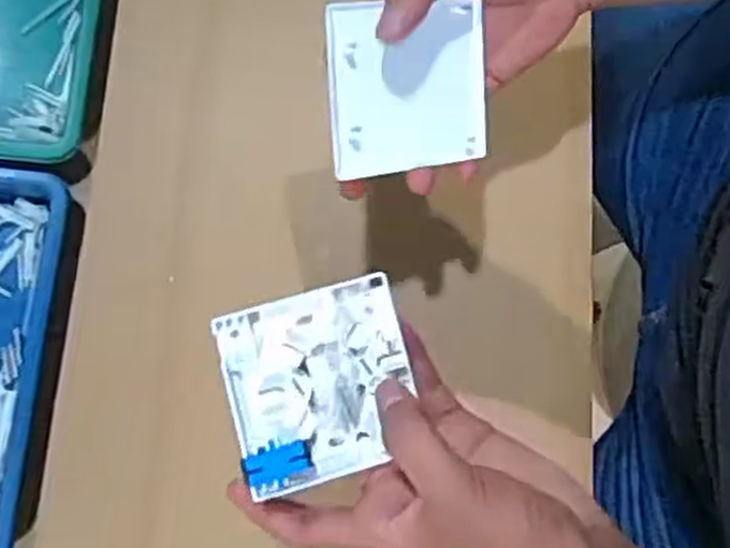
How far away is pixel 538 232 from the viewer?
0.562 m

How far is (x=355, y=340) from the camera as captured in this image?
0.425 metres

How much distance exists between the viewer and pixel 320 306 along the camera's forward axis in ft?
1.380

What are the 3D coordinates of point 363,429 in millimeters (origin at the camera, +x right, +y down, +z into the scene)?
(0, 72, 422)

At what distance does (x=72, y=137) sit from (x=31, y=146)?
27 mm

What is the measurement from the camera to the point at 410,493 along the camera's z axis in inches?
16.28

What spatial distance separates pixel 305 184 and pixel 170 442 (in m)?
0.206

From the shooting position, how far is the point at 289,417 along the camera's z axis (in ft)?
1.375

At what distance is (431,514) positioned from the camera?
1.276 feet

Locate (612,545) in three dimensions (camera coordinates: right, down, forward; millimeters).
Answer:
(110, 117, 396)

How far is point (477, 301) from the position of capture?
1.810 feet

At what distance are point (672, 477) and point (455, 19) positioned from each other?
27.0 cm

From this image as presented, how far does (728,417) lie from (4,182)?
436 millimetres

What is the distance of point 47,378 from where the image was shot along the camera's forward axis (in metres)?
0.558

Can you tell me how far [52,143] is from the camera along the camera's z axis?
0.550m

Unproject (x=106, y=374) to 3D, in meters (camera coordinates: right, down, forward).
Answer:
(-0.182, 0.067, 0.616)

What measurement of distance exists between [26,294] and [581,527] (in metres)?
0.363

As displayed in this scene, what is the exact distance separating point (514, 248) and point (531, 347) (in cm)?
6.4
